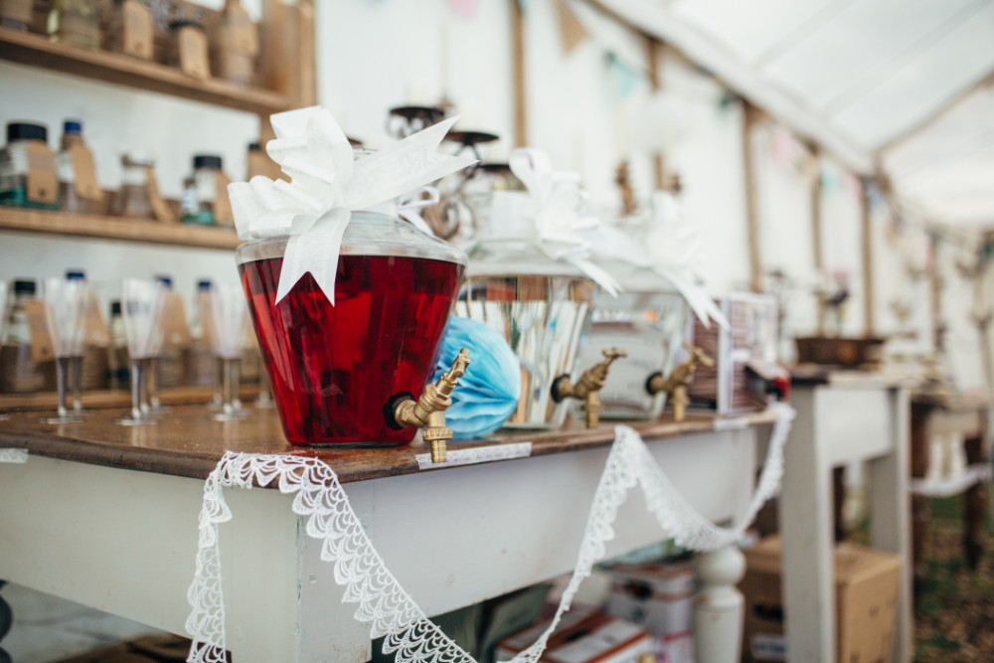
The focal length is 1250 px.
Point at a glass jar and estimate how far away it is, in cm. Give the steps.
Pixel: (353, 329)
Edge pixels: (287, 438), (414, 230)
Size in the image = √((414 - 287)² + (438 - 230)²) = 244 px
True size ≈ 25.2 cm
Depth = focal length × true size / size in the image = 1250 × 25.2 / 244 = 129.1 cm
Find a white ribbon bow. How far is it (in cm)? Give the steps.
Pixel: (329, 190)
Edge pixels: (240, 236), (456, 118)
Size in the image = √((456 - 240)² + (236 - 118)²) = 246 px
True size ≈ 25.4 cm
Depth = focal length × true size / size in the image = 1250 × 25.4 / 246 = 129.1 cm
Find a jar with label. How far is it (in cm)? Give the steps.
Pixel: (78, 173)
Edge pixels: (68, 119), (84, 213)
Size in the image = √((84 - 68)² + (213 - 119)²) = 95 px
True size ≈ 14.3 cm
Depth = focal length × true size / size in the image = 1250 × 14.3 / 95 = 188.2 cm
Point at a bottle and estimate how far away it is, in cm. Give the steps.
Pixel: (201, 340)
Edge pixels: (201, 386), (202, 279)
Size in the image = √((202 - 201)² + (386 - 279)²) = 107 px
True size ≈ 17.2 cm
Depth = focal length × true size / size in the image = 1250 × 17.2 / 107 = 200.9 cm
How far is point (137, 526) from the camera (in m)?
1.35
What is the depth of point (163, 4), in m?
2.04
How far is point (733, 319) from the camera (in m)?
1.90
